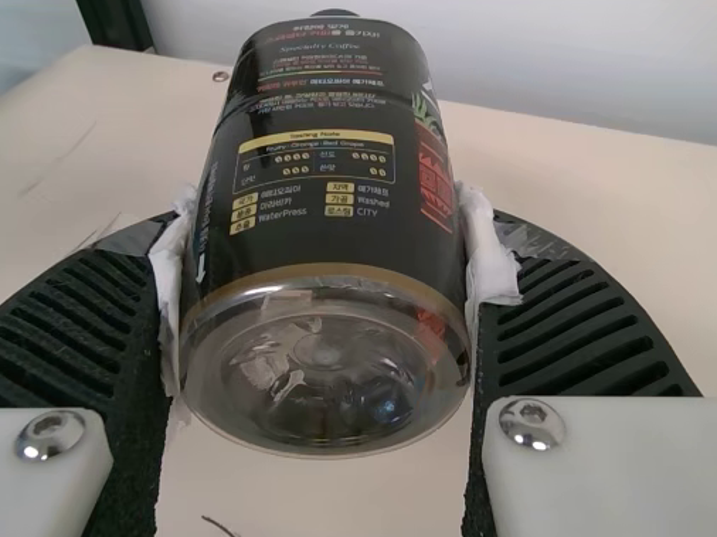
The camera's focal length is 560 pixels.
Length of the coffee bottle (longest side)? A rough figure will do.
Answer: About 101 mm.
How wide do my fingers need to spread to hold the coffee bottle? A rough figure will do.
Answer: About 53 mm.
